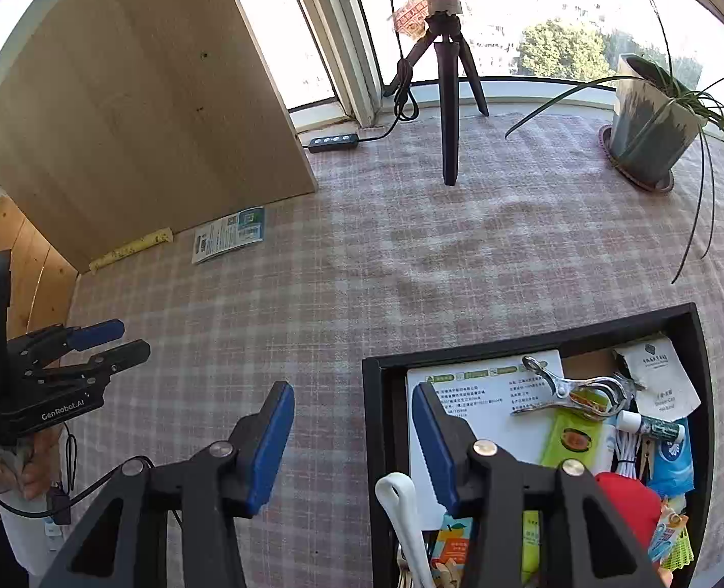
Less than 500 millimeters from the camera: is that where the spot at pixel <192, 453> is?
Yes.
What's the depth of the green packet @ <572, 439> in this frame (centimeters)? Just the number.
15.4
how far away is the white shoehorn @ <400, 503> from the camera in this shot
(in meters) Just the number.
0.154
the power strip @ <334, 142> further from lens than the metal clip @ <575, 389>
Yes.
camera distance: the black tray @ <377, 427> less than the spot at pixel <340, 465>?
Yes.
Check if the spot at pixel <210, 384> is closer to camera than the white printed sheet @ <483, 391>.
No.
